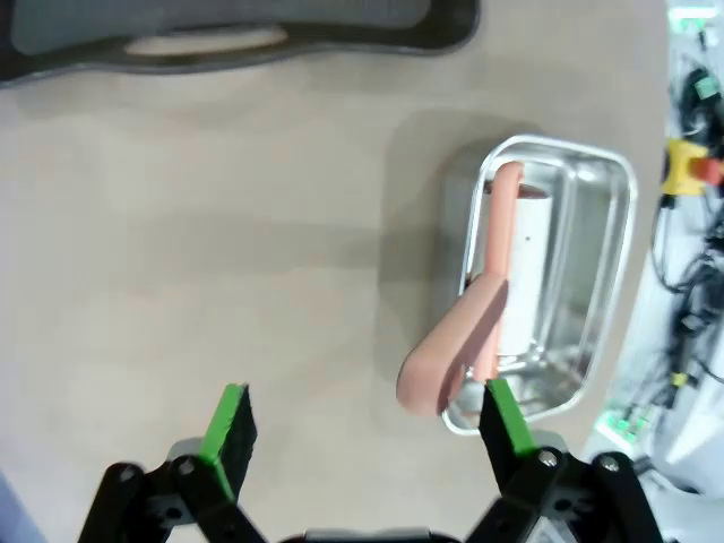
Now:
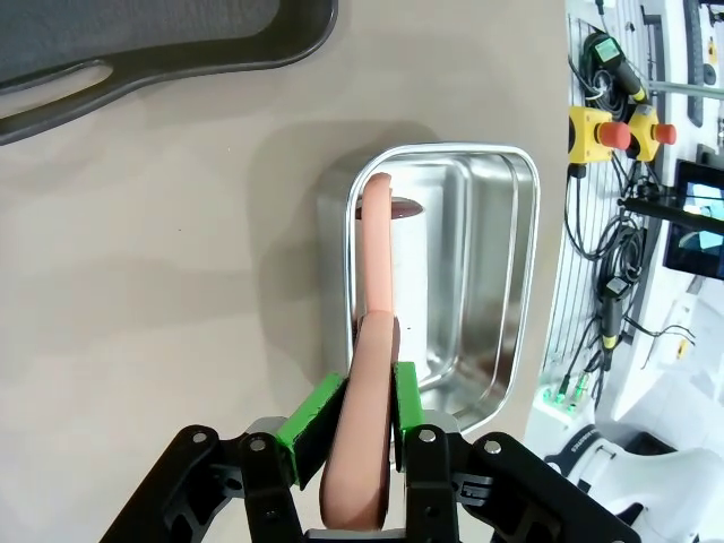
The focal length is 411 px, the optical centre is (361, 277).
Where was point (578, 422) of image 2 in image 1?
[635, 450]
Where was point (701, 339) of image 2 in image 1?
out of view
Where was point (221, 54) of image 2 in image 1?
[381, 38]
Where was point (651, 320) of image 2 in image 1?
[718, 366]
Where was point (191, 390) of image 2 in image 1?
[302, 330]
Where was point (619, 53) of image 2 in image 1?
[716, 92]
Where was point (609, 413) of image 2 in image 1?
[663, 453]
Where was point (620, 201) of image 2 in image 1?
[705, 239]
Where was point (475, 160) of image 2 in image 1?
[582, 164]
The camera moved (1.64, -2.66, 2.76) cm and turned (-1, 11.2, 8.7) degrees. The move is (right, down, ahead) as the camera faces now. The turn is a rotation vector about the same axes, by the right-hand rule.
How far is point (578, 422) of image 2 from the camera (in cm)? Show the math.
In image 1: (635, 450)
Lens distortion: too large to triangulate
Estimated depth ≈ 59.7 cm
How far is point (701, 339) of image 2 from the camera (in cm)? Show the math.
In image 1: out of view, so can't triangulate
Estimated depth ≈ 88.2 cm
